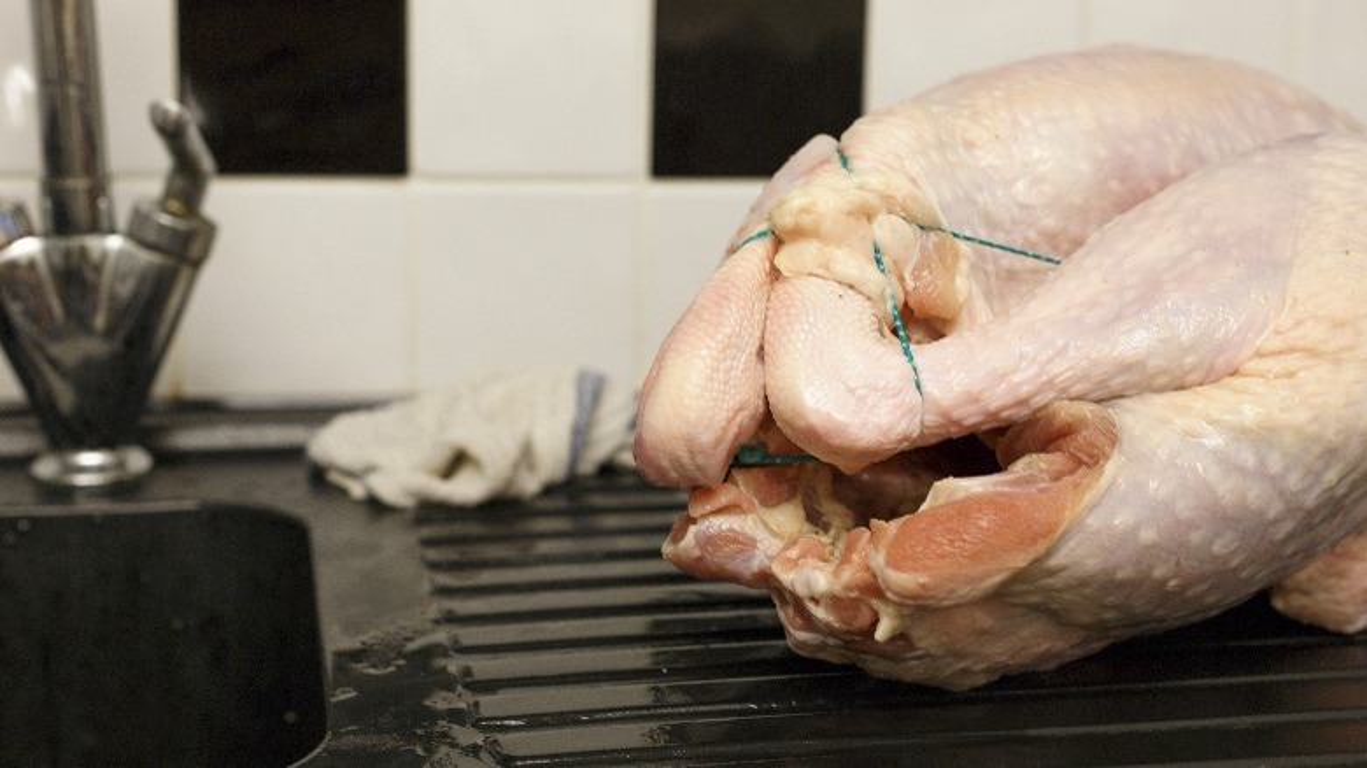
the faucet handle at (179,190) ↔ the white square tile at (300,293) distance - 0.4 feet
